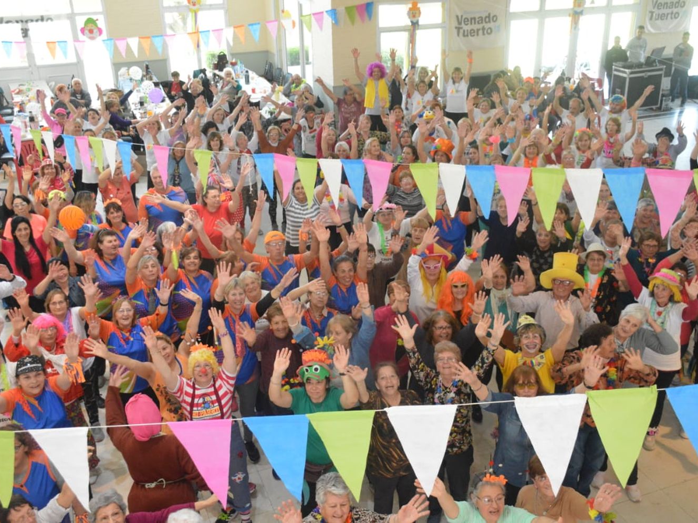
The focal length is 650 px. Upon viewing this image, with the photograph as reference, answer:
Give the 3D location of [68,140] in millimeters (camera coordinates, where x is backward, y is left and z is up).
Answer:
(-6856, 2944, 1272)

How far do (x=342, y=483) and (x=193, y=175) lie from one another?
472 centimetres

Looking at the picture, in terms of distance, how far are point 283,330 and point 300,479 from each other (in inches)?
51.2

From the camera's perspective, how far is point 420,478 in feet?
9.90

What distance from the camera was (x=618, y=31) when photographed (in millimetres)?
14965

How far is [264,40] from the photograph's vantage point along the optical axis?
16.4m

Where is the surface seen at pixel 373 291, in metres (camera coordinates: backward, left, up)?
(-5.37, -0.20, -0.25)

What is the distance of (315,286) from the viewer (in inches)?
174

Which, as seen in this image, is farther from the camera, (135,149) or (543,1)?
(543,1)

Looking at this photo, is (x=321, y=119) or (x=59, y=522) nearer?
(x=59, y=522)

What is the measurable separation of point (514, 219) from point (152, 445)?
12.1 ft

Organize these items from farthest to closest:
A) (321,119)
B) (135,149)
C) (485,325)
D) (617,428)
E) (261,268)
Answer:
(135,149)
(321,119)
(261,268)
(485,325)
(617,428)

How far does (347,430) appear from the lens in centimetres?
302

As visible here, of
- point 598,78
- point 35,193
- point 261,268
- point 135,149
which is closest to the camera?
point 261,268

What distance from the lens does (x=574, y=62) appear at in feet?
48.5

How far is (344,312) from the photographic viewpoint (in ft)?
16.1

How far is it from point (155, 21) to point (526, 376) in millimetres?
14510

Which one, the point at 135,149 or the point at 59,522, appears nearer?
the point at 59,522

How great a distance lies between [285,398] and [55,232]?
2.67 m

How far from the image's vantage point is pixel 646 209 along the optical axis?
566 cm

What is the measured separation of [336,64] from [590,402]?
985 cm

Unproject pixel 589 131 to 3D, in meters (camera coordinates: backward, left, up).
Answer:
(-7.27, -2.71, 1.47)

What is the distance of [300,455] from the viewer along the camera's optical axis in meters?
3.05
